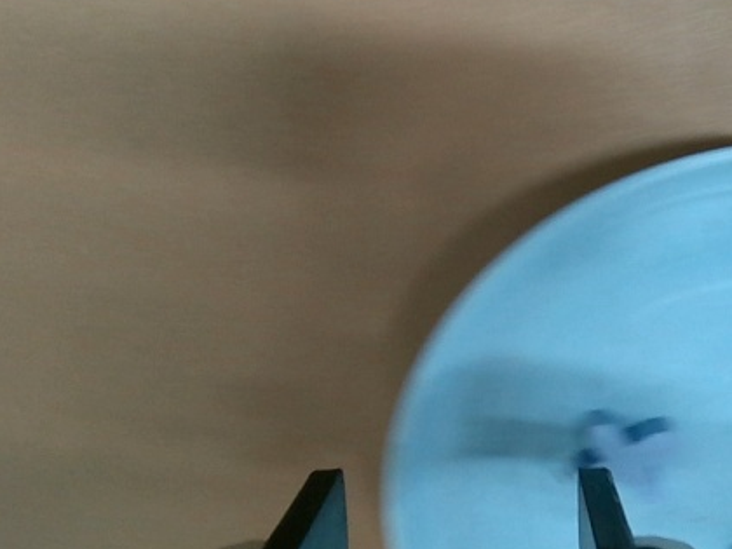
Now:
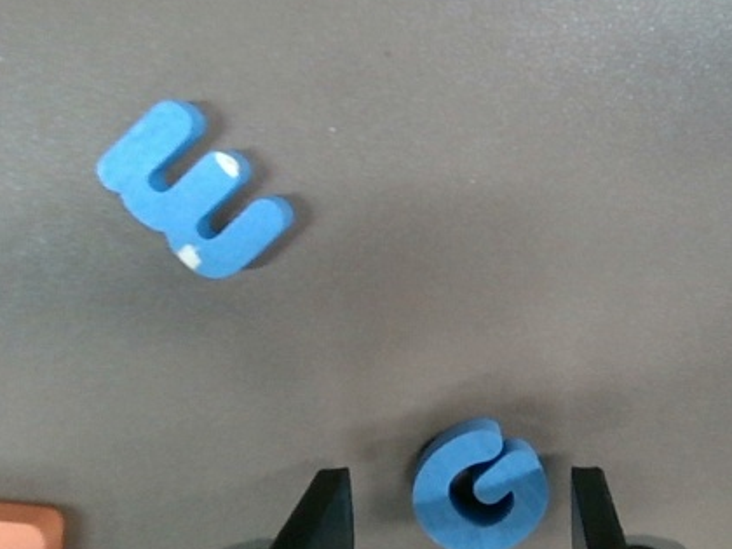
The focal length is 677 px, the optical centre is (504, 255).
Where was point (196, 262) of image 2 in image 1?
out of view
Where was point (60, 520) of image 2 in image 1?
out of view
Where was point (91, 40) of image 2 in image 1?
out of view
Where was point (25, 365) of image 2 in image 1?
out of view
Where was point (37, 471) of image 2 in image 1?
out of view
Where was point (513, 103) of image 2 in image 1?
out of view
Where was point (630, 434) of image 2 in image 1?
out of view
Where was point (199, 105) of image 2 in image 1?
out of view
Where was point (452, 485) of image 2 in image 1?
out of view
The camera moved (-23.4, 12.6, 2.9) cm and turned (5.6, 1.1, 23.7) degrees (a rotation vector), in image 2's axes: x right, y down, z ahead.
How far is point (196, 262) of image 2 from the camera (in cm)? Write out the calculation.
In image 1: out of view, so can't triangulate
Depth ≈ 14.5 cm
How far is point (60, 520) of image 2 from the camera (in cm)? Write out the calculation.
In image 1: out of view, so can't triangulate
Depth ≈ 16.1 cm
